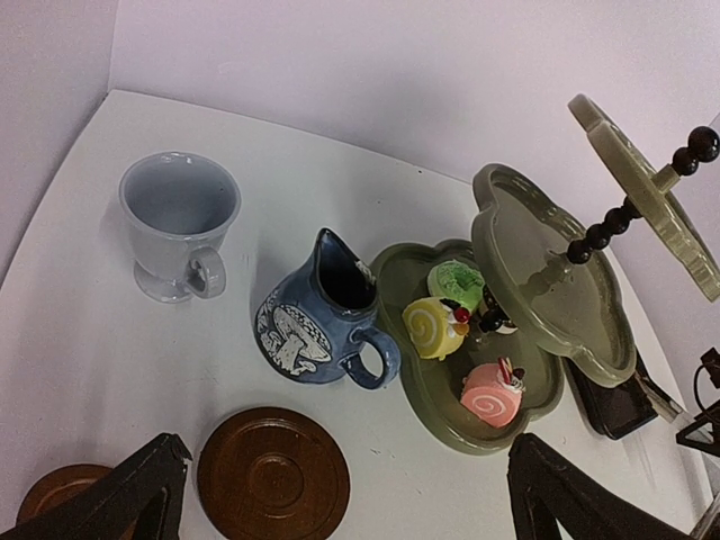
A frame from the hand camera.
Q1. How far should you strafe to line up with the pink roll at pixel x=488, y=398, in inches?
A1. Right: 5.1 inches.

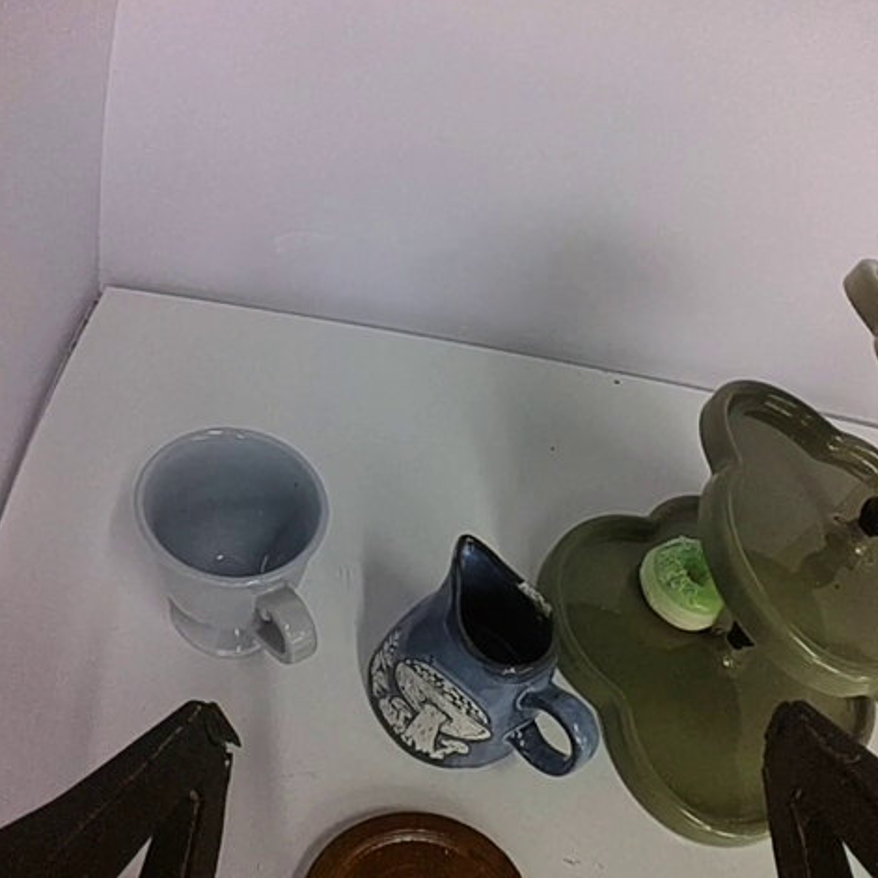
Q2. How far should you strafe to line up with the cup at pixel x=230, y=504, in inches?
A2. Left: 5.3 inches.

